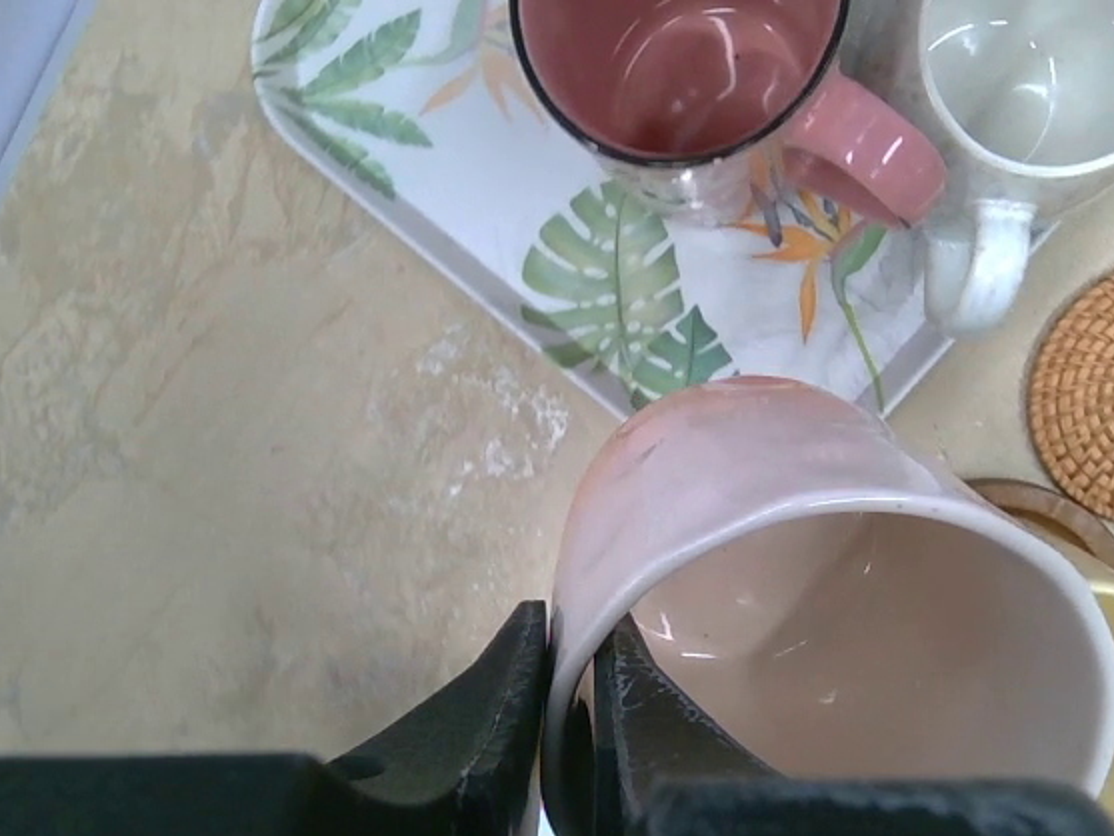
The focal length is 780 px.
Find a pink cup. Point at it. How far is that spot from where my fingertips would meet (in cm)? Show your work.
Where the fingertips would meet: at (574, 618), depth ≈ 14.8 cm
Pink cup: at (673, 89), depth ≈ 30.1 cm
Forward = object depth - fingertip depth = 30.1 - 14.8 = 15.3 cm
Right of the fingertips ≈ 3.0 cm
Down from the fingertips ≈ -18.0 cm
Total distance = √(forward² + right² + down²) = √(15.3² + 3.0² + (-18.0)²) = 23.8 cm
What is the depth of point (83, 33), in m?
0.357
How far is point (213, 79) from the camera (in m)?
0.349
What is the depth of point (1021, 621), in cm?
13.0
